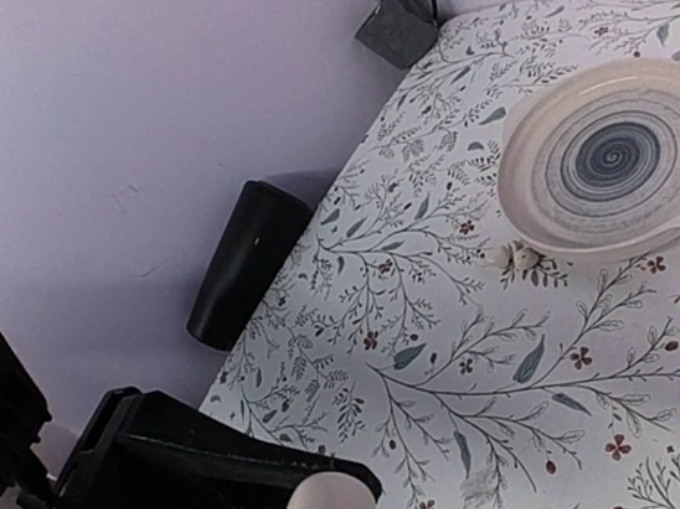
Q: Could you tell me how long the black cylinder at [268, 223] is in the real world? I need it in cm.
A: 21.2 cm
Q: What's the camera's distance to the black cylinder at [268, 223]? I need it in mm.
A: 584 mm
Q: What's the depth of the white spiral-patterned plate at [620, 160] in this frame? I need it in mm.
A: 315 mm
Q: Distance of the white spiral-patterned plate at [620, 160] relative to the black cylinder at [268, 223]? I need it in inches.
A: 16.0 in
